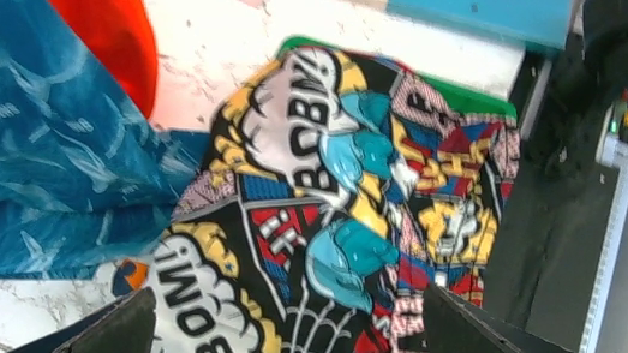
Prompt: Horizontal alignment with the fabric at x=348, y=190 requires moving which way, left or right? Answer in JSON.
Response: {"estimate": "right"}

Prompt: Tell me whether the jaws would still fall short of the fabric at x=348, y=190 once pushed 9 centimeters along their axis. Answer in JSON.
Response: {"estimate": true}

